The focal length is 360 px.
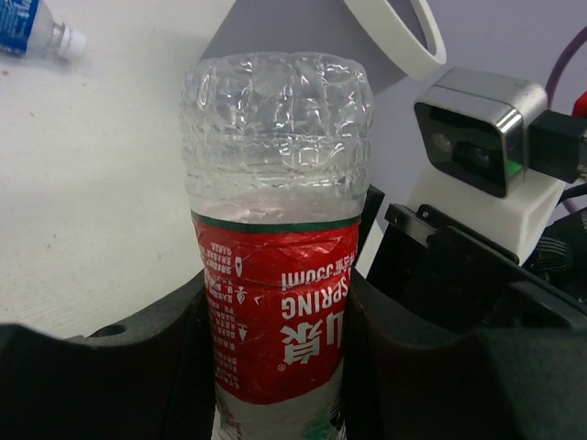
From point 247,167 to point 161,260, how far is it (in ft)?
1.067

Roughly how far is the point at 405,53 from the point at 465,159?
0.260 metres

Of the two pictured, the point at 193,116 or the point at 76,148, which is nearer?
the point at 193,116

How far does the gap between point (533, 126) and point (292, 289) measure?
0.330ft

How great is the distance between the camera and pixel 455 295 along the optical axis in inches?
5.60

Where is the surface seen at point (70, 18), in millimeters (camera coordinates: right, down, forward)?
(-272, -242, 420)

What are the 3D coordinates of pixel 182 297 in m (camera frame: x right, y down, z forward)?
(-0.033, 0.021, 0.100)

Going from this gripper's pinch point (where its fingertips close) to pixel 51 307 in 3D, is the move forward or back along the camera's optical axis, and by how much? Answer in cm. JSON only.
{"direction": "forward", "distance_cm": 15.3}

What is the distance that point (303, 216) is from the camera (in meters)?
0.092

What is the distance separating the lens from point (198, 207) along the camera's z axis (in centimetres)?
9.8

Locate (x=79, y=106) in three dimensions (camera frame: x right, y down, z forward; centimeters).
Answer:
(-24.1, -12.7, 38.7)

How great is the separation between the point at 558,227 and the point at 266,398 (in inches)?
6.78

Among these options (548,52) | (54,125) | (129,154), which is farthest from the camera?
(548,52)

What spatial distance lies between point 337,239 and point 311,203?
0.041 feet

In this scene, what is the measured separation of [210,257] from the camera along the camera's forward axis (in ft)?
0.315

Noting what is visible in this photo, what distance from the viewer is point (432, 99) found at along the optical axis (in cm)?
14.0

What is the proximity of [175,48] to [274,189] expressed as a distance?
20.84 inches

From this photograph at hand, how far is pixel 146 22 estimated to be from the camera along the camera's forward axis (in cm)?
50.2

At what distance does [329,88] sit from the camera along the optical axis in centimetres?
9.7

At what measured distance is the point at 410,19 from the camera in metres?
0.502

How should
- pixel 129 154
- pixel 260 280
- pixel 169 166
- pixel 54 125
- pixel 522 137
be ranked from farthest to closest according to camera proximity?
pixel 169 166
pixel 129 154
pixel 54 125
pixel 522 137
pixel 260 280

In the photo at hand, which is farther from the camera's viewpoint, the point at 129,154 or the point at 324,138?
the point at 129,154

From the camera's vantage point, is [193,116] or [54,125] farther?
[54,125]

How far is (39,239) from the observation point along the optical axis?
0.314 meters

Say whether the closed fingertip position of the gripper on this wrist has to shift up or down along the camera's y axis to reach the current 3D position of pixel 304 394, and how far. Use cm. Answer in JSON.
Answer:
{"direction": "down", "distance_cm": 2.4}

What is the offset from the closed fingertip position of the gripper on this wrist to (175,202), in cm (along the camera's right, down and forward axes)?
(-13.9, -4.9, 27.6)

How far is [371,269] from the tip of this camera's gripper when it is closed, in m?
0.069
